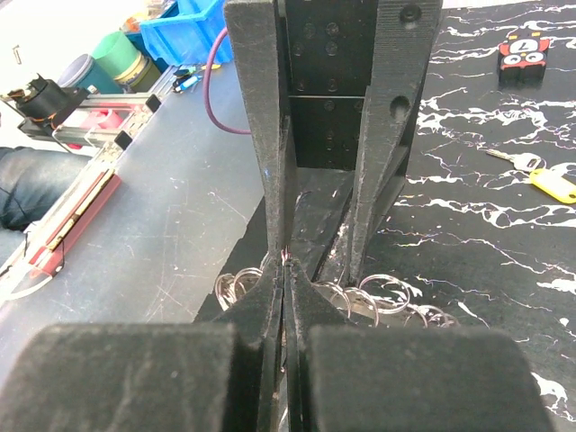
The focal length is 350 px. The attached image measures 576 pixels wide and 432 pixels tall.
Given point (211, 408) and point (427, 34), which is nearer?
point (211, 408)

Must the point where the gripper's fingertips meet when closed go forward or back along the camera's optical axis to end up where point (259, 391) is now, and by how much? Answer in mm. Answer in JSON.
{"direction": "back", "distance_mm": 94}

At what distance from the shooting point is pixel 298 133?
0.604 feet

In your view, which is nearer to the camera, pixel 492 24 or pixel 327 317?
pixel 327 317

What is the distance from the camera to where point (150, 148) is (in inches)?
26.82

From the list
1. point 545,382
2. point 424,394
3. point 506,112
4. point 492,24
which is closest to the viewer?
point 424,394

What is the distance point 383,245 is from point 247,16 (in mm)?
296

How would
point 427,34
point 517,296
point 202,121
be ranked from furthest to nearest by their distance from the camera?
point 202,121
point 517,296
point 427,34

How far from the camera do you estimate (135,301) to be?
0.474m

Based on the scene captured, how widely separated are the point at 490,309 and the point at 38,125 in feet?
3.256

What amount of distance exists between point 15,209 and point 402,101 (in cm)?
96.4

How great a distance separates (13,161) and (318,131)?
927 mm

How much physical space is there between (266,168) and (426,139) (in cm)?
35.0

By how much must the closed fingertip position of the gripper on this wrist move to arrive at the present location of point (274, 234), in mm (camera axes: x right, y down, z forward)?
(-5, -13, 11)

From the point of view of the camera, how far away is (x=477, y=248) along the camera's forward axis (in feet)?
1.137

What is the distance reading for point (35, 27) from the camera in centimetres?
190.2

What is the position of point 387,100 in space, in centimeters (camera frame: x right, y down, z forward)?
(4.0, -4.8, 14.2)

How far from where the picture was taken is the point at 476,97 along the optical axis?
17.82 inches

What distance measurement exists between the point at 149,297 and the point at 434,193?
15.01 inches

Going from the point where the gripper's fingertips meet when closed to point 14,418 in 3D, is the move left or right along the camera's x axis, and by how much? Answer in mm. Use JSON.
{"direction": "left", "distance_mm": 21}

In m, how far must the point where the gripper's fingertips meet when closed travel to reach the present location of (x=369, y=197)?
0.046

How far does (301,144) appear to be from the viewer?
0.189m

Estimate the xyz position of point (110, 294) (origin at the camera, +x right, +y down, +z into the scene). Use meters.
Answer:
(-0.254, 0.107, 0.500)

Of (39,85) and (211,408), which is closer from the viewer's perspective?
(211,408)

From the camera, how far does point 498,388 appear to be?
30mm

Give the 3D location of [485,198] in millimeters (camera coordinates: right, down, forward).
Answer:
(210, -22, 372)

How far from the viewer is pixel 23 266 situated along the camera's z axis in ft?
1.967
